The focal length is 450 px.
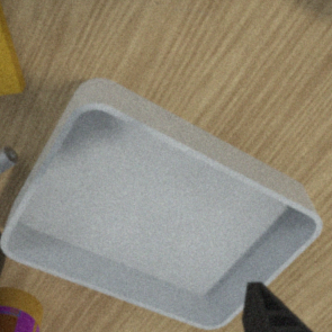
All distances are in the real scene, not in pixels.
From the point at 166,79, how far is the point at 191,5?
0.04 meters

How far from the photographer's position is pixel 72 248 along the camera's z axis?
266mm

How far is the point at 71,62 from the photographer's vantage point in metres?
0.21

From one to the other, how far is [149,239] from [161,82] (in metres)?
0.10

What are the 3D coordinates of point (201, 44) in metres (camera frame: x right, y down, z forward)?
(0.017, -0.056, 0.209)

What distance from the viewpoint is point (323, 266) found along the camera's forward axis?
29.5cm

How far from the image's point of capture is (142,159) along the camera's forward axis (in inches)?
9.39

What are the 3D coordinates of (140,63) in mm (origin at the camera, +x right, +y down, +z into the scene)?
(-12, -48, 213)

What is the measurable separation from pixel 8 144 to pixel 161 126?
8.3 cm

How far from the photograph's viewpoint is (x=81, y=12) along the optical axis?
7.81 inches

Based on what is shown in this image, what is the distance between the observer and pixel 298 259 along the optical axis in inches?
11.44

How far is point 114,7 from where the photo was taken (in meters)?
0.20

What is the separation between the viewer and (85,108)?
0.635 ft

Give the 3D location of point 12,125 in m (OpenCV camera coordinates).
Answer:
(-0.077, -0.020, 0.227)

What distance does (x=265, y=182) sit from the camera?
22.6cm
